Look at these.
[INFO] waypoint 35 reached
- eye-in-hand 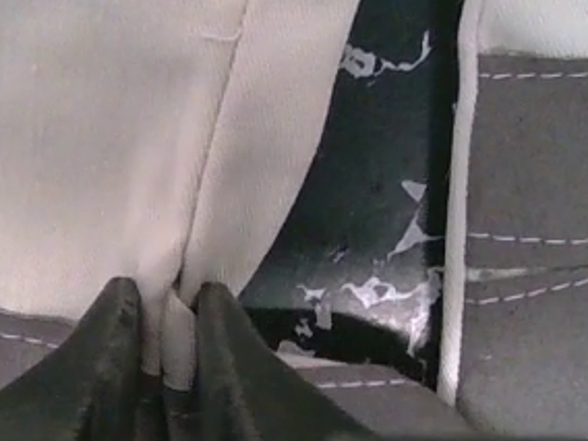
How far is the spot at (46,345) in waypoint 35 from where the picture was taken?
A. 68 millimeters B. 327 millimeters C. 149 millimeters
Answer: C
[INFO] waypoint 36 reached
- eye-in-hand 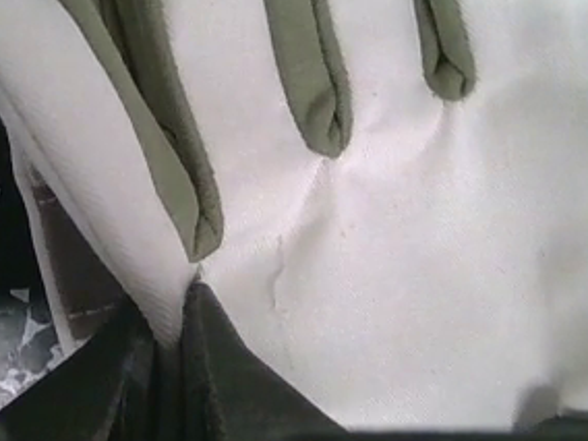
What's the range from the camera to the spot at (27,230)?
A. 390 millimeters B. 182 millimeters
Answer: B
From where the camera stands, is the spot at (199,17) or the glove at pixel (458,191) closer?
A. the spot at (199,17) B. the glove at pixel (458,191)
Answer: A
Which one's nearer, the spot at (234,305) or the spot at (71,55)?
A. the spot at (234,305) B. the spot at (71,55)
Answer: B
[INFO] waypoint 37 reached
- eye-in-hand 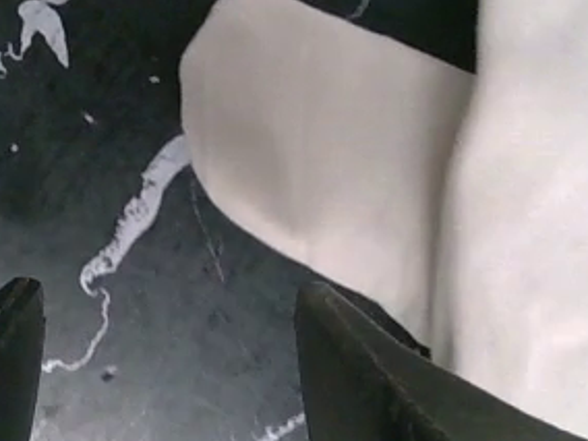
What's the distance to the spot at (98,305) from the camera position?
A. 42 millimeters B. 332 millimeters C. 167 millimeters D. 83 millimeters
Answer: C
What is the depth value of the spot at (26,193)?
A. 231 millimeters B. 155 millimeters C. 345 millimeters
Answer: B
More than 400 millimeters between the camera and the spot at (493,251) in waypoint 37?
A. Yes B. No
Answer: B
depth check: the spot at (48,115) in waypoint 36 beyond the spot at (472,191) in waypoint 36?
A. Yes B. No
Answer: B
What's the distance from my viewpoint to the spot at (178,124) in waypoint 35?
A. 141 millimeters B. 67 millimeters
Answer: A
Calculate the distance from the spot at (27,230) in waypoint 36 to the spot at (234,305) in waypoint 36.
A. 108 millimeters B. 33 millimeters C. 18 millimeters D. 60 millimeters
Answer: D
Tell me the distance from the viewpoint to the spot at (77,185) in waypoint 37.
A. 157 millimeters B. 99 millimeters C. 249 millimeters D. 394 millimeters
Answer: A
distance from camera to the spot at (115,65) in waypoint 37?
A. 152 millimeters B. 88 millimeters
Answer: A
